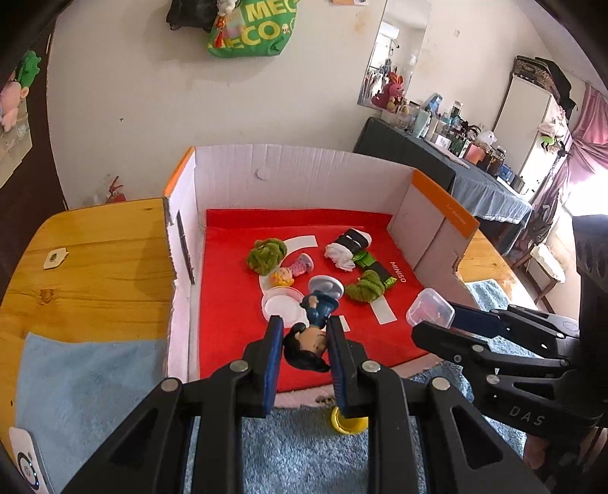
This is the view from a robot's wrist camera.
Could you estimate how far the surface at (491, 285) is from the camera?
A. 0.305 metres
B. 0.470 metres
C. 0.198 metres
A
Tell me the distance between the camera and the surface at (242, 210).
A. 0.429 metres
B. 0.263 metres
B
Can you measure the surface at (297, 348) to the surface at (288, 89)?
A. 1.180 metres
B. 2.227 metres
C. 4.203 metres
D. 7.933 metres
A
